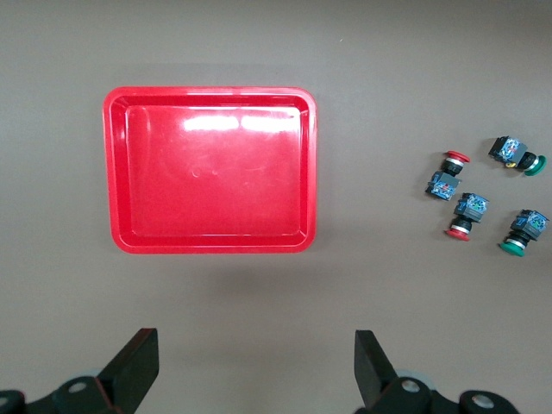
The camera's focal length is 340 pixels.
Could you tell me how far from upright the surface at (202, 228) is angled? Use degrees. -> 90
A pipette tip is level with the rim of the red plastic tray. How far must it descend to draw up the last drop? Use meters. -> 0.03
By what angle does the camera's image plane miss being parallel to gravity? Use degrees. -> 82
